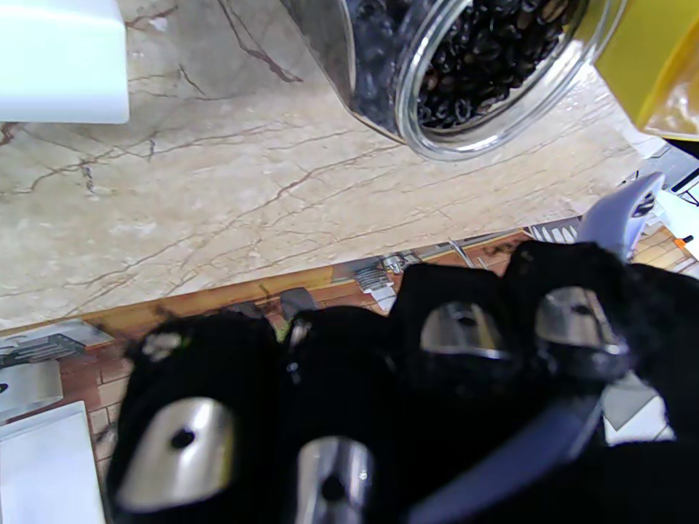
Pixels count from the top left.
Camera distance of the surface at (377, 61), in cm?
14.0 cm
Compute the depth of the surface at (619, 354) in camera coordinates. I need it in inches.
3.1 in
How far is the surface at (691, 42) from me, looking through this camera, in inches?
4.2 in
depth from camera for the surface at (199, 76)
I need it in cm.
25.0 cm
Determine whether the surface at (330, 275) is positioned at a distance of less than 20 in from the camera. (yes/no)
No
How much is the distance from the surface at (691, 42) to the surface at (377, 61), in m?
0.099 m
